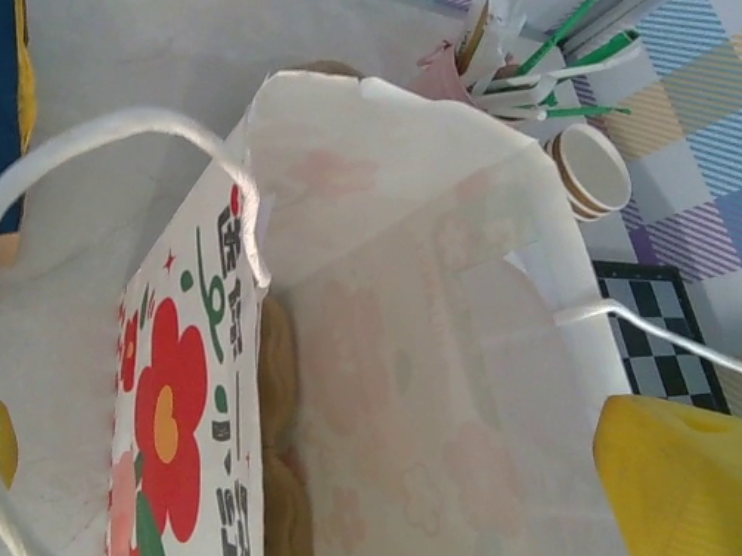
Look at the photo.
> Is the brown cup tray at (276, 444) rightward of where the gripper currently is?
No
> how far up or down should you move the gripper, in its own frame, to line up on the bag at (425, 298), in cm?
Down 8.6 cm
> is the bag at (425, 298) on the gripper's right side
Yes
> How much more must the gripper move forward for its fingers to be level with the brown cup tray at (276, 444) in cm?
Around 20.1 cm
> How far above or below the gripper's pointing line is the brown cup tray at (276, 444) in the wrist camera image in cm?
Down 22.8 cm
